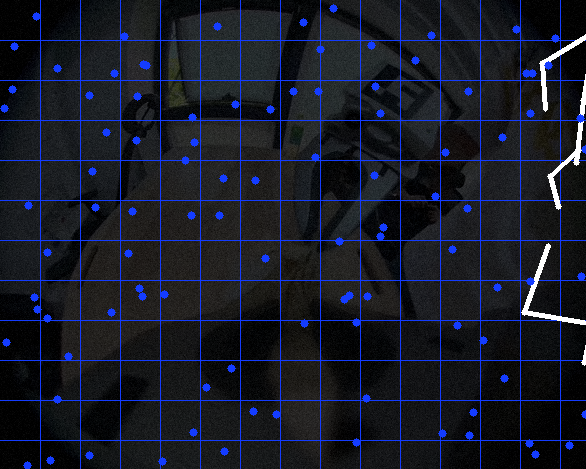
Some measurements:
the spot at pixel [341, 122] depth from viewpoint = 4.0 inches
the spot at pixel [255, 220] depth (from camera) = 12.2 inches
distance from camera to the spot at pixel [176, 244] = 8.9 inches
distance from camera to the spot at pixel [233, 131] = 33.3 inches
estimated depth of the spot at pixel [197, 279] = 7.8 inches
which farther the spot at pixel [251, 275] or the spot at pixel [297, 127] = the spot at pixel [297, 127]
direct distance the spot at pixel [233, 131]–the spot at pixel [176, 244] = 40.1 inches
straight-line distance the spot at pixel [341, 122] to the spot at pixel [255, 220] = 10.2 inches
